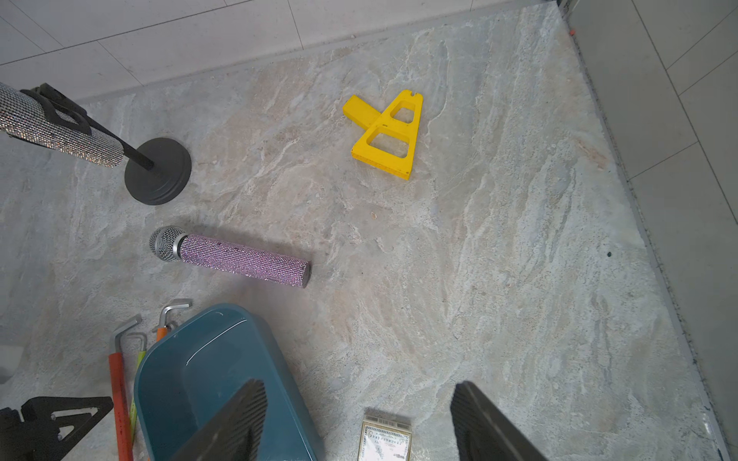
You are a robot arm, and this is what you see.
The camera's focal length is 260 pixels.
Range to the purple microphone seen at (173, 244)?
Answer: The purple microphone seen at (173, 244) sits about 15.9in away.
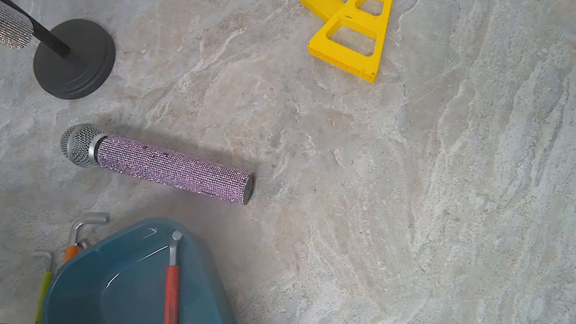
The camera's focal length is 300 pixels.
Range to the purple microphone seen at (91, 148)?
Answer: The purple microphone seen at (91, 148) sits about 15.7in away.
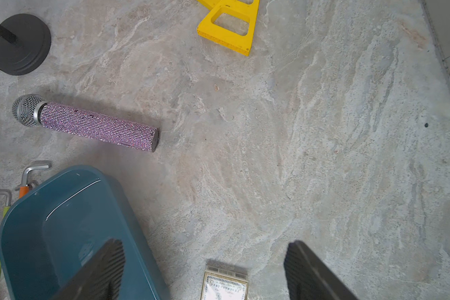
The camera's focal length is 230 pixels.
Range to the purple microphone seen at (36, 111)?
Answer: The purple microphone seen at (36, 111) sits about 15.4in away.
